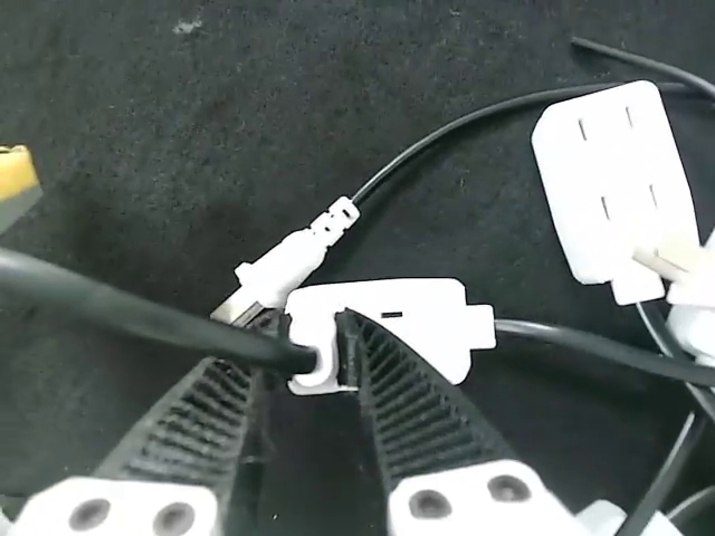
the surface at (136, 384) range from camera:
17cm.
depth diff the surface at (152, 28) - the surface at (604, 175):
4cm.
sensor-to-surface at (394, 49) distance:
16cm.
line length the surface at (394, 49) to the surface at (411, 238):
6cm.
